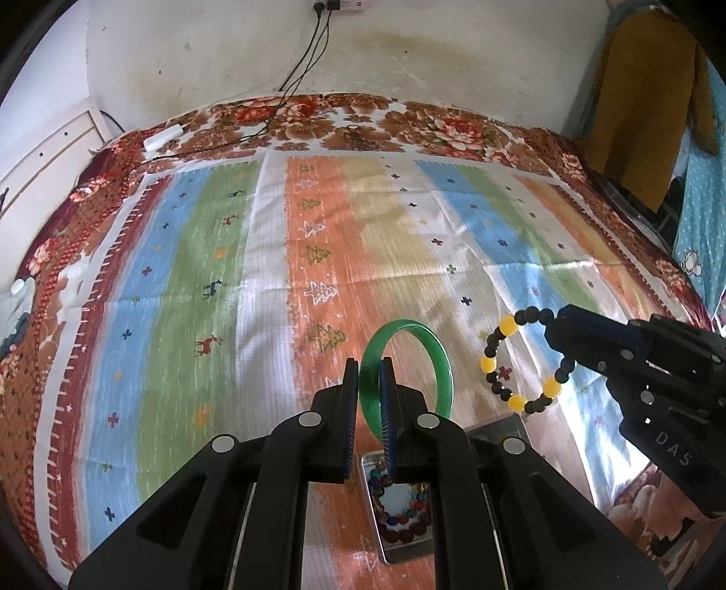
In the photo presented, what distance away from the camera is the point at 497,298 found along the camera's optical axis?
0.37 metres

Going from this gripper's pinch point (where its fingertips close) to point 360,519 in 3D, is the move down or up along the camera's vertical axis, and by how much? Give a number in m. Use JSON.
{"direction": "down", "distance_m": 0.159}

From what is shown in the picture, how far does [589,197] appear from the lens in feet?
2.46

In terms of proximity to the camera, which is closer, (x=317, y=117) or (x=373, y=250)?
(x=373, y=250)

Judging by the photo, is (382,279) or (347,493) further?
(382,279)

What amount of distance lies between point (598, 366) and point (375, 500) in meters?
0.21

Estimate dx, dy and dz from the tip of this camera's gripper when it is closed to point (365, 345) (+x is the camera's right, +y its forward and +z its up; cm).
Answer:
(-0.3, 18.0, -1.6)

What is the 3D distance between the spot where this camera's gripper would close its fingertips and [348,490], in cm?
15.7

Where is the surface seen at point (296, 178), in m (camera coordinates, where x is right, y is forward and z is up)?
(-0.145, 0.518, 0.246)

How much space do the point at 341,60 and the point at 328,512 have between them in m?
1.09

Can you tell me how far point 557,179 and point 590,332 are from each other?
104.1 cm

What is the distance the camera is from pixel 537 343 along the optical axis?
332 millimetres

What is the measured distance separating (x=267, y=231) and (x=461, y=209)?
370 millimetres

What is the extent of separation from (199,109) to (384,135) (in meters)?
0.67

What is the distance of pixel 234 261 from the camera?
36.4 cm

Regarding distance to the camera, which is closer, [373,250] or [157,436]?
[157,436]

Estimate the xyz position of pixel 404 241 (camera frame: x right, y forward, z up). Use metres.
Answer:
(0.058, 0.425, 0.090)

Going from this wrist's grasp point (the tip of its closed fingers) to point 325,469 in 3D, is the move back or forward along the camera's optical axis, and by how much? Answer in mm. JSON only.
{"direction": "back", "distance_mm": 66}

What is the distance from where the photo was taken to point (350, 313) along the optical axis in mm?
336

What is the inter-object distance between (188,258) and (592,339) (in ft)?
1.51

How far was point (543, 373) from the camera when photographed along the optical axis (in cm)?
29.6

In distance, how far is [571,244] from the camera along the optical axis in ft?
1.71

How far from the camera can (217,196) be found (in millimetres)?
460

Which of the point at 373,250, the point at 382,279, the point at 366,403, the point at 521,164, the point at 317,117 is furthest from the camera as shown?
the point at 521,164

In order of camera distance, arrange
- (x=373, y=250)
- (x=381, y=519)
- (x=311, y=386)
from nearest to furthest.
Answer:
1. (x=381, y=519)
2. (x=311, y=386)
3. (x=373, y=250)

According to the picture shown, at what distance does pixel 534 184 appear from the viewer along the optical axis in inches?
28.39

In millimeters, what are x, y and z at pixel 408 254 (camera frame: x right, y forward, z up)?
(61, 409, 67)
